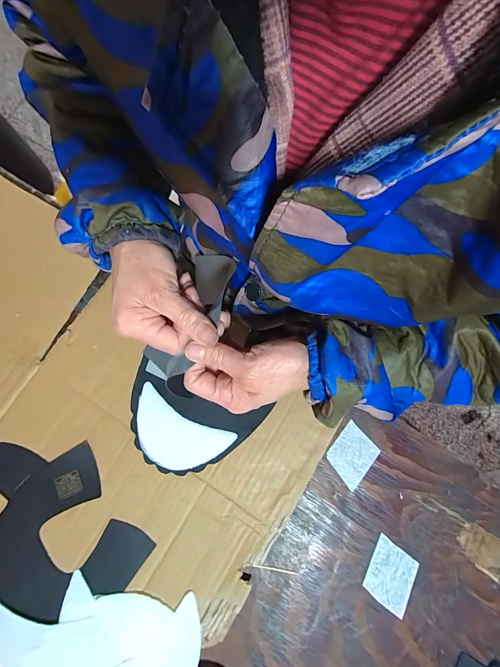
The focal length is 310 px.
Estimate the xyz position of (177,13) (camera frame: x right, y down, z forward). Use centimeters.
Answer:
(-2.8, -12.1, 11.6)

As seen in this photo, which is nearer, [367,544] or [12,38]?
[367,544]

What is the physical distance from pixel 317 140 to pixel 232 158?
0.060m

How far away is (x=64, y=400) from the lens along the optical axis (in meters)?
0.389

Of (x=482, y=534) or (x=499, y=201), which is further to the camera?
(x=482, y=534)

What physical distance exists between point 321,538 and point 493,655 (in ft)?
0.658

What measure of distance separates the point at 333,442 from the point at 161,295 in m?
0.273

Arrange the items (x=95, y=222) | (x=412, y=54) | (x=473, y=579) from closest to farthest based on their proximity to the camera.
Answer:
(x=412, y=54) → (x=95, y=222) → (x=473, y=579)

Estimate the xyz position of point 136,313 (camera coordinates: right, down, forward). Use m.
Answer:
(-0.088, -0.016, 0.238)

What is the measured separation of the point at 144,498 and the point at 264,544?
5.73 inches

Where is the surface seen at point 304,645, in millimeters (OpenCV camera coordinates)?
(58, 333, 327)

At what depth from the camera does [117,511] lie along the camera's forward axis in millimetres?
355

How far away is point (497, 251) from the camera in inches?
5.02

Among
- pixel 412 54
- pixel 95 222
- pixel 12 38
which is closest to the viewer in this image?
pixel 412 54

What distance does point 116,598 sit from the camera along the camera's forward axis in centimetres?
33.3

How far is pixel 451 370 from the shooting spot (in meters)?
0.231

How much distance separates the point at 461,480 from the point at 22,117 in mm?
1670

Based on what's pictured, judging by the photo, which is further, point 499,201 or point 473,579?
point 473,579

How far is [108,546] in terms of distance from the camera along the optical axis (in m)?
0.347

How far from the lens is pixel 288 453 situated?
365 millimetres

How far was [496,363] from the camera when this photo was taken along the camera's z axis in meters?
0.218

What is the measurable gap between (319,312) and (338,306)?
1.3cm

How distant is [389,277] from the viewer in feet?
0.589
